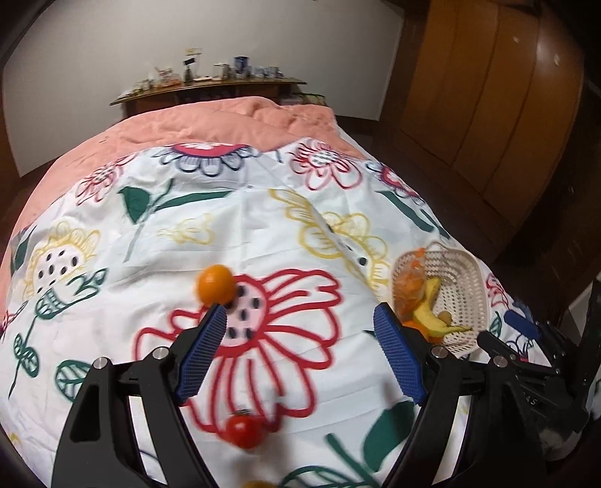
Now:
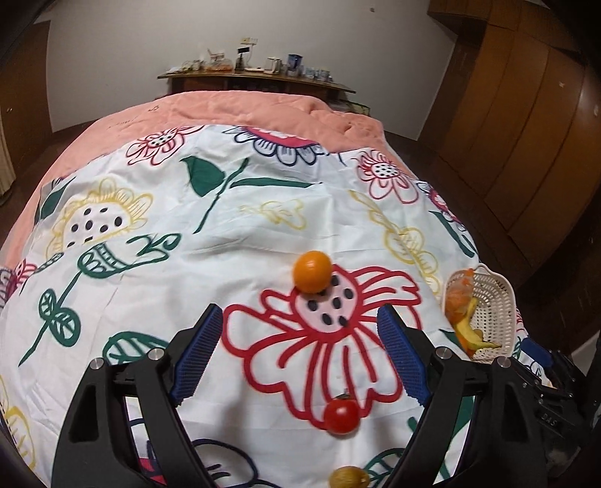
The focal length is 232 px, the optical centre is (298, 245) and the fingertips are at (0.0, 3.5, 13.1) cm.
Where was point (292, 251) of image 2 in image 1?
[200, 268]
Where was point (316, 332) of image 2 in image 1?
[220, 347]
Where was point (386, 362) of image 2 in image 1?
[295, 374]
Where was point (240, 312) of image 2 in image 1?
[149, 335]
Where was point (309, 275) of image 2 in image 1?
[210, 291]
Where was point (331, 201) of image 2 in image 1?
[241, 207]
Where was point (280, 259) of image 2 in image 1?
[189, 278]
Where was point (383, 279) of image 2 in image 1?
[295, 282]
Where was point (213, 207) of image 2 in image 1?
[139, 235]
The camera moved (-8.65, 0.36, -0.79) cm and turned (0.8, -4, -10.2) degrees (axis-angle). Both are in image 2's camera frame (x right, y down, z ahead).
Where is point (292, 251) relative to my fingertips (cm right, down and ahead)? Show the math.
Same point in image 1: (200, 268)
Lens distortion: too large to triangulate
Depth by eye ≈ 24.7 cm
Right of the camera = (x - centre x) × depth / focal length = (292 - 298) × 24.7 / 232 = -0.6 cm
Down from the camera = (y - centre y) × depth / focal length = (251 - 245) × 24.7 / 232 = 0.6 cm
From the fingertips = (right, down, depth) - fingertips = (-0.6, 0.6, 24.7) - (0.0, 3.5, 13.1) = (-0.6, -2.9, 11.6) cm
Between the fingers? no
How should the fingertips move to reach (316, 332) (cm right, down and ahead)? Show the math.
Same point in image 1: (220, 347)
Lens distortion: too large to triangulate
Depth by eye ≈ 19.5 cm
Right of the camera ≈ 1.6 cm
Down from the camera ≈ 7.7 cm
From the fingertips = (right, down, depth) - fingertips = (1.6, 7.7, 19.5) - (0.0, 3.5, 13.1) = (1.6, 4.2, 6.4) cm
Between the fingers? no
